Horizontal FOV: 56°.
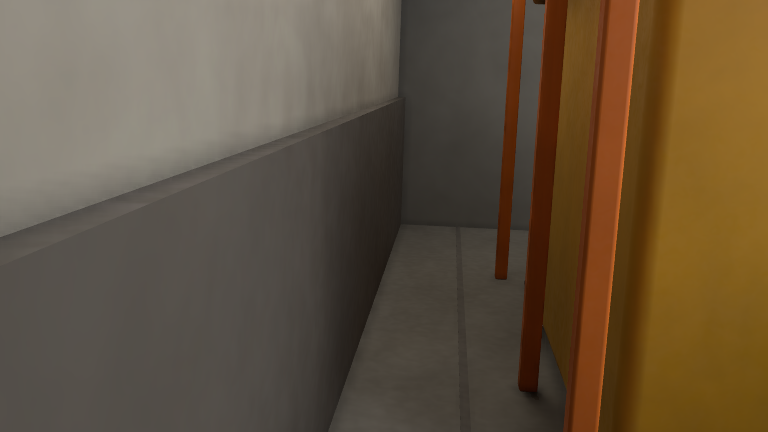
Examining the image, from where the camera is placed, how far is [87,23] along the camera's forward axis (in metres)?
0.685

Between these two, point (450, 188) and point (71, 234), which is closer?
point (71, 234)

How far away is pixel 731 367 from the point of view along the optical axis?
155.6 centimetres

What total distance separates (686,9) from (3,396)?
4.517 feet

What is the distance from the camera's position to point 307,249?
62.30 inches

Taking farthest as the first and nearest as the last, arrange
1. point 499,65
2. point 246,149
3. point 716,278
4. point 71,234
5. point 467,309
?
point 499,65 > point 467,309 > point 716,278 > point 246,149 > point 71,234

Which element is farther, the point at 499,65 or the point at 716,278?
the point at 499,65

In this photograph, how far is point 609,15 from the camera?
1275 mm

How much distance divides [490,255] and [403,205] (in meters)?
0.942

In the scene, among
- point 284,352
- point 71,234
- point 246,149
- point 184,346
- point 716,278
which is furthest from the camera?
point 716,278

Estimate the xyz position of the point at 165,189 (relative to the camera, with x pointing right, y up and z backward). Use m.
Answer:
(-0.247, 0.030, -0.816)

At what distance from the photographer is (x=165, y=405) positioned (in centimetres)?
79.7

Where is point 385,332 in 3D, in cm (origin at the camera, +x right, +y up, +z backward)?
(0.6, -45.5, -281.8)

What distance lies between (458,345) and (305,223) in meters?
1.320

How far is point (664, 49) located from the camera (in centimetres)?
145.8

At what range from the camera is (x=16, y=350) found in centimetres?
51.0

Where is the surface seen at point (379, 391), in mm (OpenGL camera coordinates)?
(-14, -557, -2290)

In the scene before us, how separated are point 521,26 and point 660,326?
84.06 inches

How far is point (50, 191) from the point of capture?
0.636 metres

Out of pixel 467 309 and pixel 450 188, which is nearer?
pixel 467 309

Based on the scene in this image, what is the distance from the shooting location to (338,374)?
7.145ft

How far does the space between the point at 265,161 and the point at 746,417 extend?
1185mm

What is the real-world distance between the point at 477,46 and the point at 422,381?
2.816 m
